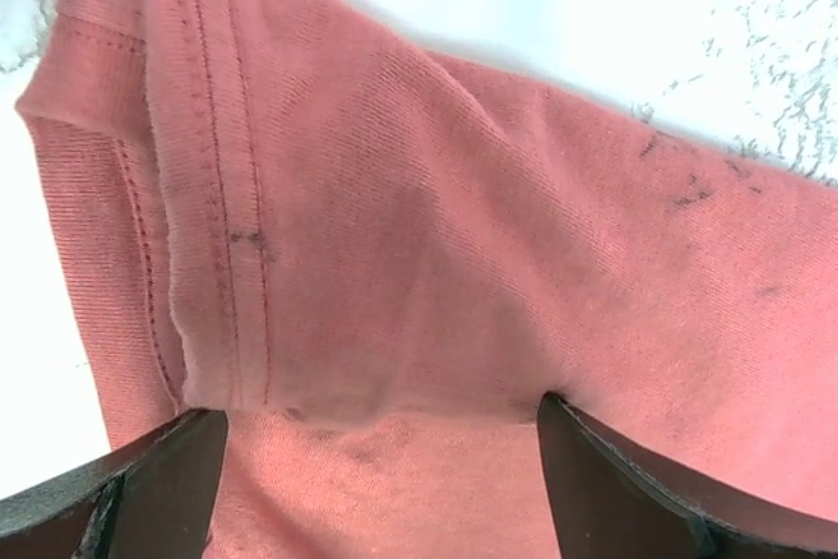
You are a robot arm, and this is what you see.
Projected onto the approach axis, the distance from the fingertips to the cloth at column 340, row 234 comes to 1.5cm.
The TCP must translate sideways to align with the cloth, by 0.8cm left.
